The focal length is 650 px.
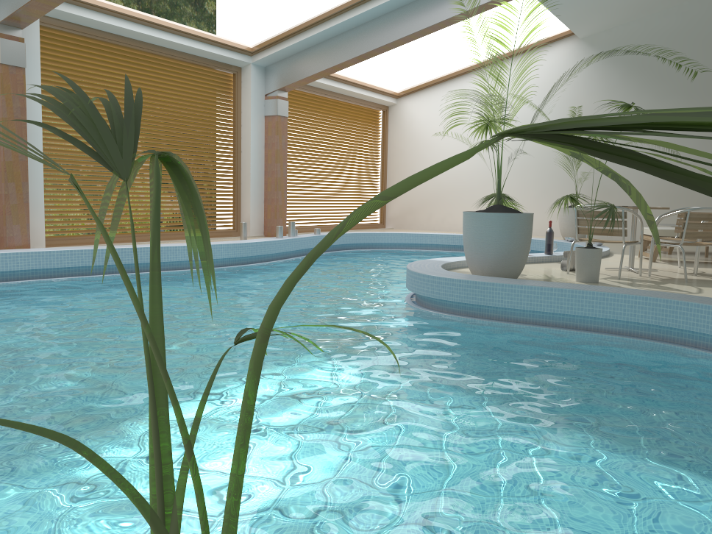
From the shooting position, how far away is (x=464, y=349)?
4.44 meters

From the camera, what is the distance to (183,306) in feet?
19.4

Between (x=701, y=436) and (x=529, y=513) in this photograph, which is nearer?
(x=529, y=513)

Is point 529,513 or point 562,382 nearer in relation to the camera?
point 529,513

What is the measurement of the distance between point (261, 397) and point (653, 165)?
312 centimetres

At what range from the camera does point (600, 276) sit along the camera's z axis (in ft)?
22.2

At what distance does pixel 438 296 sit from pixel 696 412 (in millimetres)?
2793

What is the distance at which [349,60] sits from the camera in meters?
10.8

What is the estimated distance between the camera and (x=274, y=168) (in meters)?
11.8

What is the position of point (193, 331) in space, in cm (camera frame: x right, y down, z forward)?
(-121, 48, 484)

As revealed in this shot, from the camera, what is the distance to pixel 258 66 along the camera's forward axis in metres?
11.6

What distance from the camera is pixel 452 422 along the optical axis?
118 inches

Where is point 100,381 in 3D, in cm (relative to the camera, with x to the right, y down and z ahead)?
(-137, 62, 350)

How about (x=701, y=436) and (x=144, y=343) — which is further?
(x=701, y=436)

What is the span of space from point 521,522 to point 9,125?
298 inches

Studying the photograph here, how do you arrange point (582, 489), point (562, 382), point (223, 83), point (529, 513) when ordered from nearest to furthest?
1. point (529, 513)
2. point (582, 489)
3. point (562, 382)
4. point (223, 83)

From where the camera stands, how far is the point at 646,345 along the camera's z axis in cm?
471

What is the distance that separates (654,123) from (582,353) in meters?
4.38

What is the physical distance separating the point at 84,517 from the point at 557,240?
10394mm

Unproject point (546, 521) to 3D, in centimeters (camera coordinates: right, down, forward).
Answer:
(60, 81, 208)

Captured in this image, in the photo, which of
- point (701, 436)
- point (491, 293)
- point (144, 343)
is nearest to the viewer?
point (144, 343)

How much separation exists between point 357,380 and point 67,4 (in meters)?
7.27

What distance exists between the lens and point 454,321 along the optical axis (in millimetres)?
5450
